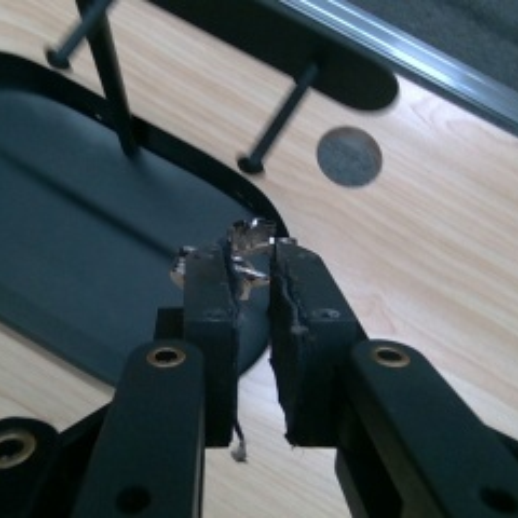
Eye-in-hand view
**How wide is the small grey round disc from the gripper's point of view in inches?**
1.9

